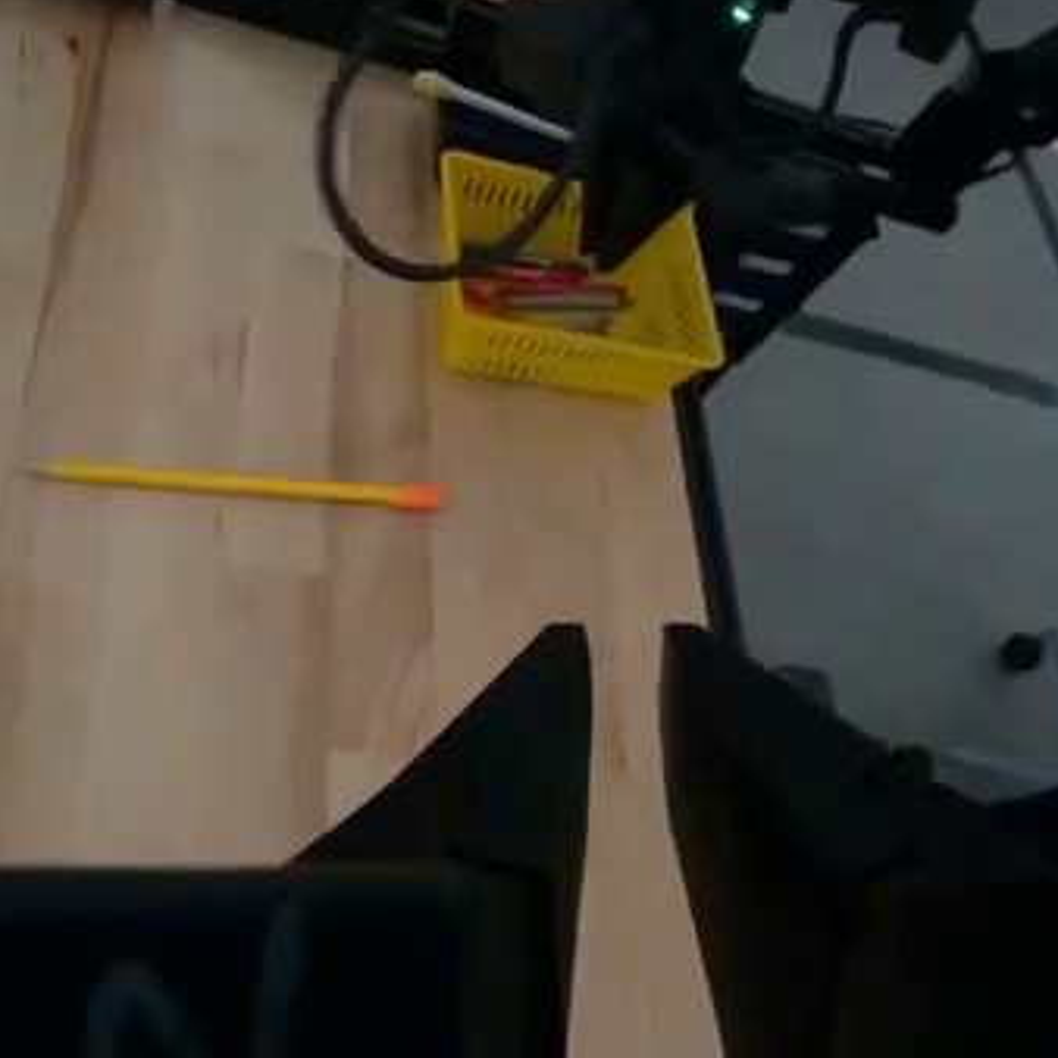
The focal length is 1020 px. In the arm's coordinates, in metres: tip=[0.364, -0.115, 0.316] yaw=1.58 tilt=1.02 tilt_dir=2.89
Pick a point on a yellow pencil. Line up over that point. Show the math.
Yellow pencil: at (76, 474)
Spot straight below the gripper: (217, 1051)
Gap right in the picture ≈ -0.100 m
Gap up in the picture ≈ 0.210 m
Picture right, in the arm's axes = (cos(yaw), sin(yaw)) = (cos(1.58), sin(1.58)) = (-0.009, 1.000)
Picture up, in the arm's axes = (-sin(yaw), cos(yaw)) = (-1.000, -0.009)
Move = gap right · picture right + gap up · picture up = -0.100 · (-0.009, 1.000) + 0.210 · (-1.000, -0.009) = (-0.209, -0.102) m
Goal = tip + move = (0.364, -0.115) + (-0.209, -0.102) = (0.155, -0.217) m
Length of the move = √((-0.209)² + (-0.102)²) = 0.233 m
Lined up before moving (within 0.02 m)? 0.233 ≥ 0.02, so no
